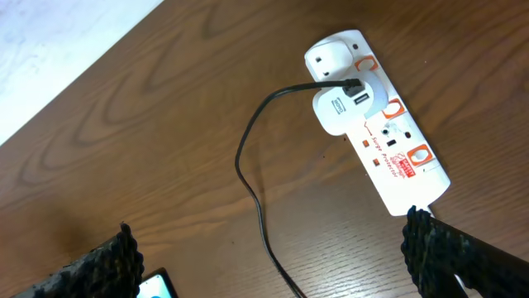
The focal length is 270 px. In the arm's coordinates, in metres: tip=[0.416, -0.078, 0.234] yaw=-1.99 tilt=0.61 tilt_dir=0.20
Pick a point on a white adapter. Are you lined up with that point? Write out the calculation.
White adapter: pixel (343, 104)
Going straight down, the gripper lands at: (339, 187)
Offset right in the picture ≈ 0.011 m
Offset up in the picture ≈ 0.087 m
Picture right, in the arm's axes = (cos(yaw), sin(yaw)) = (cos(-1.99), sin(-1.99)) = (-0.407, -0.913)
Picture up, in the arm's axes = (-sin(yaw), cos(yaw)) = (0.913, -0.407)
Move = offset right × picture right + offset up × picture up = 0.011 × (-0.407, -0.913) + 0.087 × (0.913, -0.407) = (0.075, -0.045) m
New position = tip + move = (0.416, -0.078) + (0.075, -0.045) = (0.491, -0.123) m
Length of the move = √(0.075² + (-0.045)²) = 0.087 m
Lined up (within 0.02 m)? 0.087 ≥ 0.02, so no
